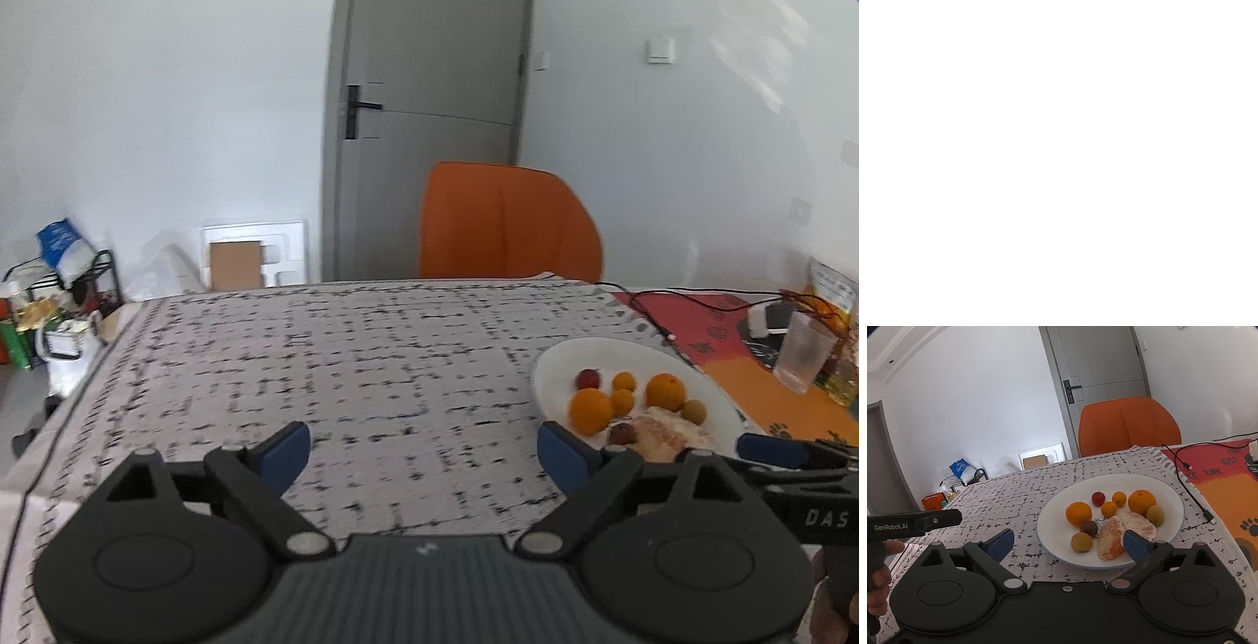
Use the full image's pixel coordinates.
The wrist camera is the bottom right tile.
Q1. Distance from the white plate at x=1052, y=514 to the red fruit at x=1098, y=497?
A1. roughly 8.1 cm

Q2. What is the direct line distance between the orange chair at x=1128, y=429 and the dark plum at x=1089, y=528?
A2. roughly 67.8 cm

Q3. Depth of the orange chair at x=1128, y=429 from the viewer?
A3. roughly 78.0 cm

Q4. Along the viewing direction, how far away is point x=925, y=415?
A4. roughly 161.9 cm

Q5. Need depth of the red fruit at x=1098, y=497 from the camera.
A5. roughly 30.4 cm

